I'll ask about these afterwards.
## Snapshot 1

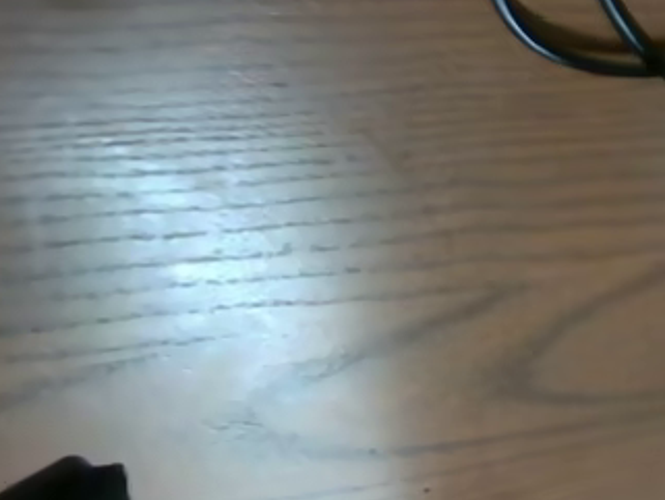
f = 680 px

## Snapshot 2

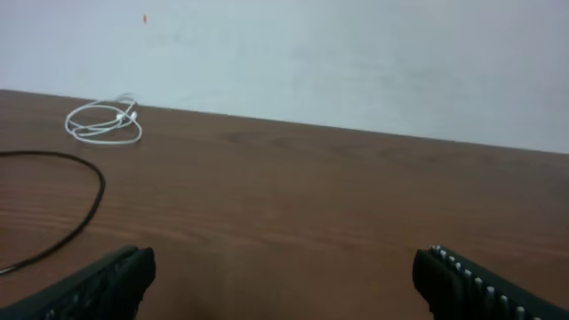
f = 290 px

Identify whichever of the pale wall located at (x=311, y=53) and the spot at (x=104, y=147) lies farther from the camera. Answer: The pale wall located at (x=311, y=53)
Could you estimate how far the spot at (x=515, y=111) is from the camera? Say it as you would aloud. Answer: Sixty-four centimetres
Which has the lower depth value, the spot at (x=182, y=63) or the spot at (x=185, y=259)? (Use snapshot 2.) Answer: The spot at (x=185, y=259)
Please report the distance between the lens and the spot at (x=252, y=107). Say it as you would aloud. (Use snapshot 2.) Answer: Sixty centimetres
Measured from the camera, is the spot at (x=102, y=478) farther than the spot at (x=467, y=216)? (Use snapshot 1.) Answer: No
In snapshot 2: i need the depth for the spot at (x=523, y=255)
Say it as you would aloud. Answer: Thirty-seven centimetres
